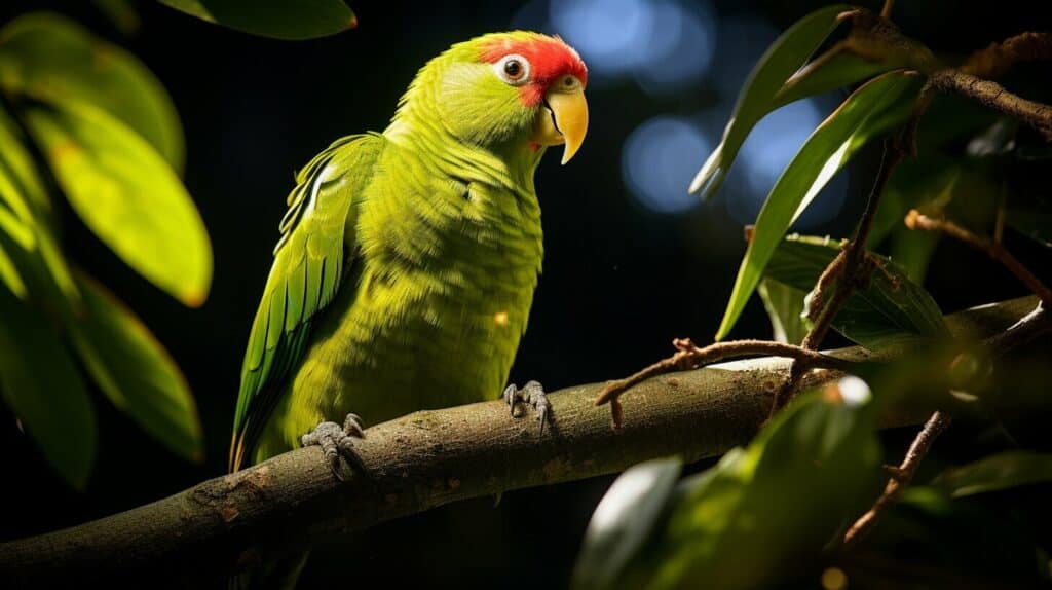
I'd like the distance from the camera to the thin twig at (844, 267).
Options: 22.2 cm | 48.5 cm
48.5 cm
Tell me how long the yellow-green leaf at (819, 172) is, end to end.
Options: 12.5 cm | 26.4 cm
12.5 cm
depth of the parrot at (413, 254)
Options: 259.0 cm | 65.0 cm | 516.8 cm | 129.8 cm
65.0 cm
